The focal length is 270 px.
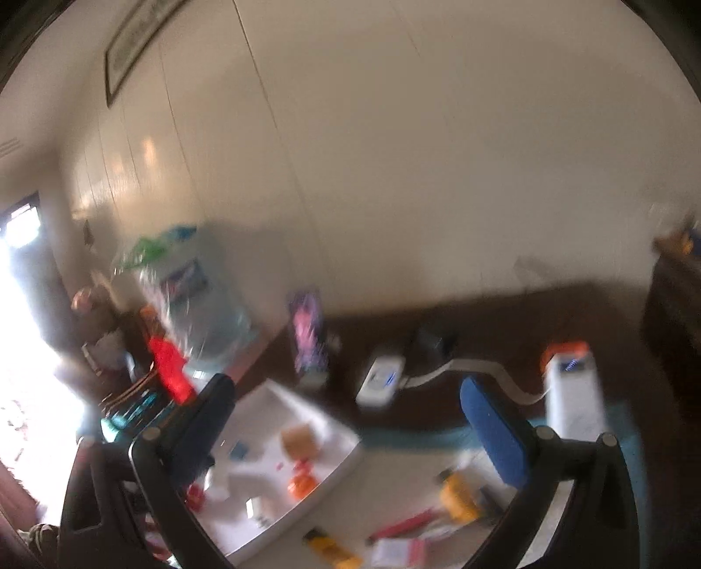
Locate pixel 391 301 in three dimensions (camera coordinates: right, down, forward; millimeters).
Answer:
(114, 15, 708)

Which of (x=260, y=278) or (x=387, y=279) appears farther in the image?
(x=260, y=278)

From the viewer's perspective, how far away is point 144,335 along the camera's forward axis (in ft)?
4.30

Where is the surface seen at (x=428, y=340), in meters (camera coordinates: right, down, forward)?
(0.139, 0.078, 0.452)

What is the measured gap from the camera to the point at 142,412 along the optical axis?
44.46 inches

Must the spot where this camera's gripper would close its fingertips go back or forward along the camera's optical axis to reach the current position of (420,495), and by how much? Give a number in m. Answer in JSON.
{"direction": "forward", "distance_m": 0.113}

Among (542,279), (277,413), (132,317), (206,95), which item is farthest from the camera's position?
(132,317)

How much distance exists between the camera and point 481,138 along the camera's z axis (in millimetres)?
446

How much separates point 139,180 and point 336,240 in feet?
3.27

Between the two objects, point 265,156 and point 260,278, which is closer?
point 265,156

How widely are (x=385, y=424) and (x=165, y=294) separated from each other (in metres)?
0.69

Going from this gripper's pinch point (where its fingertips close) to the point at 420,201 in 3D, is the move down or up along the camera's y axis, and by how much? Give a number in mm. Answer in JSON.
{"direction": "up", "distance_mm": 248}

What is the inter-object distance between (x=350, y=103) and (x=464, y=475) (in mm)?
710

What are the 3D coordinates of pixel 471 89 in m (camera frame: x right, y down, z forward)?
(0.258, -0.432, 0.397)

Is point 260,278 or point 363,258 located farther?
point 260,278

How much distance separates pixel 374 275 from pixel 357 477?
493mm

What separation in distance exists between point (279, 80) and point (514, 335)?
31.22 inches

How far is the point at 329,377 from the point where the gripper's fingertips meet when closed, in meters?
0.40

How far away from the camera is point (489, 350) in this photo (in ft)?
1.38

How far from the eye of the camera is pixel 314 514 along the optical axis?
0.25 metres

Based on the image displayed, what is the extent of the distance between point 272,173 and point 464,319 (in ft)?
1.97

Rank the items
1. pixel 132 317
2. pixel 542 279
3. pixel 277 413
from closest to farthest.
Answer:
1. pixel 277 413
2. pixel 542 279
3. pixel 132 317

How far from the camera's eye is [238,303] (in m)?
0.86

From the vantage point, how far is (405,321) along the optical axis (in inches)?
23.88

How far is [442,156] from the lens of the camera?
0.50m

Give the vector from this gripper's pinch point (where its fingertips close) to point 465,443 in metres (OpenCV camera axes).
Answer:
(0.148, 0.151, 0.153)

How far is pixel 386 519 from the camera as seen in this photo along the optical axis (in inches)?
8.89
